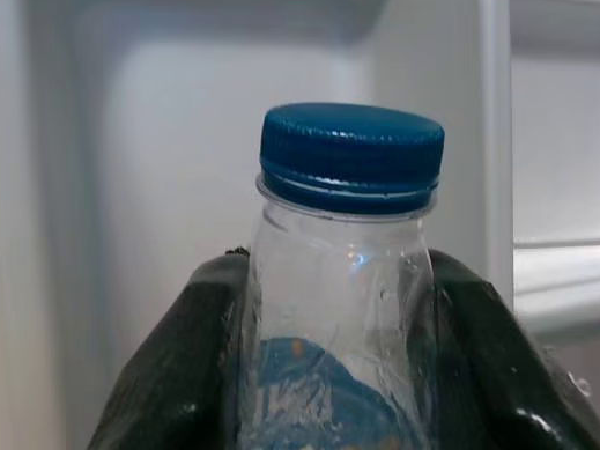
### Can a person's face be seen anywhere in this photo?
No, no face is visible.

### Would point (131,226) be farther from the viewpoint than point (429,263)? Answer yes or no.
yes

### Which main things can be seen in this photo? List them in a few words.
Clear bottle, blue cap, dark gripper fingers, pale panel

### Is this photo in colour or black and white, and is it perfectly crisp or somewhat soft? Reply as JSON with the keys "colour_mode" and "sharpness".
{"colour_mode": "colour", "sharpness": "somewhat soft"}

